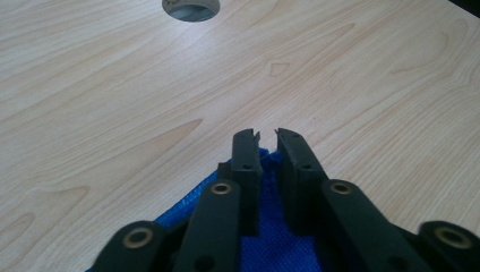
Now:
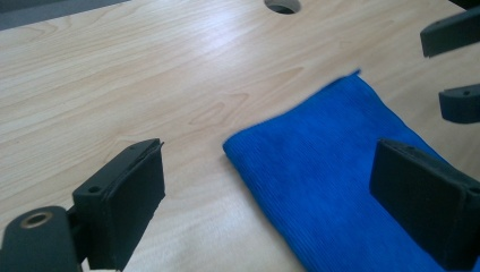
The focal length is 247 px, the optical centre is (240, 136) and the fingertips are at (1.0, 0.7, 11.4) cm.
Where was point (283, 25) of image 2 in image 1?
[184, 41]
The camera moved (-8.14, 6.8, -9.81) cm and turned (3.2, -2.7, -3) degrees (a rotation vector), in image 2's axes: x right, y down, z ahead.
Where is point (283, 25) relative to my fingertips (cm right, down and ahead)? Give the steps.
Same point in image 1: (184, 41)
Lens distortion: small
With the camera's turn undone = (184, 41) rotated by (-3.2, 2.7, 3) degrees = (202, 55)
Shift in x = 202 - 283 = -81 px
Pixels from centre = 202 - 240 = -38 px
Depth = (focal length * move right - pixels from centre * move ahead) / shift = (247 * (-8.14) - (-38) * (-9.81)) / (-81) = (-2010.58 - 372.78) / (-81) = -2383.36 / (-81) = 29.4 cm
Right of the camera = (x - centre x) * depth / focal length = (283 - 240) * 29.4 / 247 = 5.1 cm
Down from the camera = (y - centre y) * depth / focal length = (25 - 136) * 29.4 / 247 = -13.2 cm
From the fingertips = (right, down, depth) - fingertips = (5.1, -13.2, 29.4) - (1.0, 0.7, 11.4) = (4.1, -13.9, 18.0) cm
Between the fingers? no
